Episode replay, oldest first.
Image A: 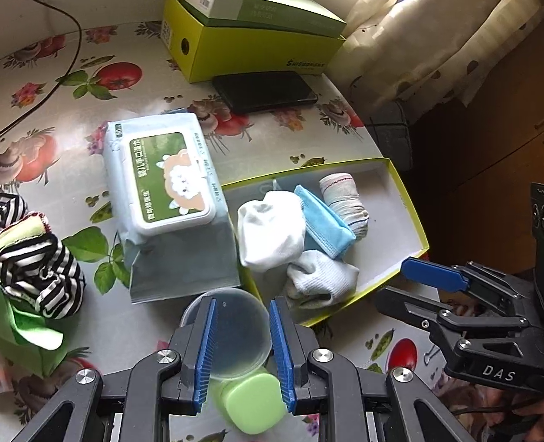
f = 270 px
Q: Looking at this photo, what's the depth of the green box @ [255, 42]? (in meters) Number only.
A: 0.311
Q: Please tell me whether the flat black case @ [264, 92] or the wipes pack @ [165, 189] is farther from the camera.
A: flat black case
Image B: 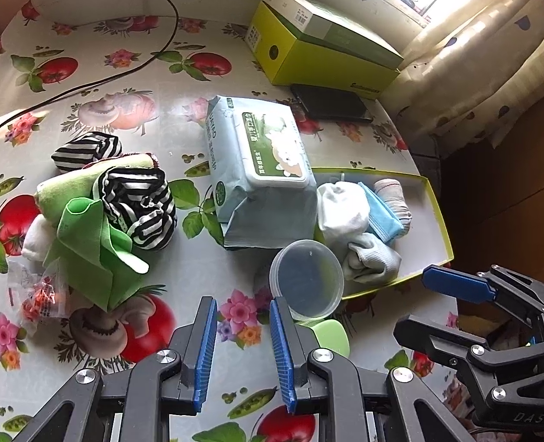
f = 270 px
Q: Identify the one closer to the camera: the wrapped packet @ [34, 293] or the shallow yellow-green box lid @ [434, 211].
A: wrapped packet
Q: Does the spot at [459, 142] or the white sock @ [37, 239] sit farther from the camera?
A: spot at [459, 142]
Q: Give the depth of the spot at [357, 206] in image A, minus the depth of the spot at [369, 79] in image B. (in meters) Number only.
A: -0.157
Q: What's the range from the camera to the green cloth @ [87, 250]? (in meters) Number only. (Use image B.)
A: 0.167
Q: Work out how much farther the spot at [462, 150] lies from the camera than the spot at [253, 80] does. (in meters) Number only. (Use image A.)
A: 0.422
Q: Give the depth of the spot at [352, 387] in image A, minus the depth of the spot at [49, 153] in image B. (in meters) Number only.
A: -0.154
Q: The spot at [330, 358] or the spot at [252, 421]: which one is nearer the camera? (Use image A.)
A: spot at [330, 358]
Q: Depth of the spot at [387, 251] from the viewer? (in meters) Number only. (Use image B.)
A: 0.286
